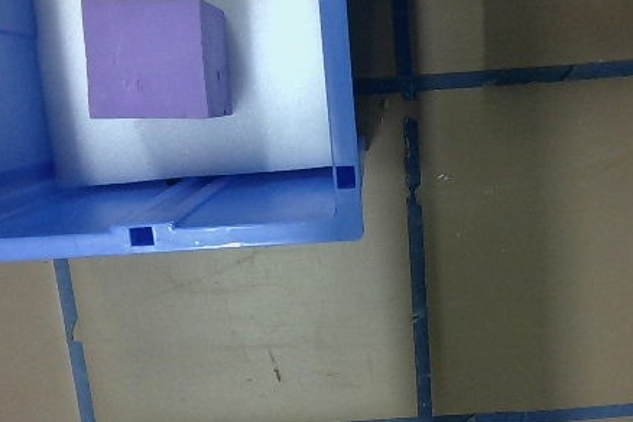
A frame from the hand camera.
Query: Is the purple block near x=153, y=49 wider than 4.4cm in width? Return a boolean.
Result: true
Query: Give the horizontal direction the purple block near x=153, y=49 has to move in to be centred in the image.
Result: right
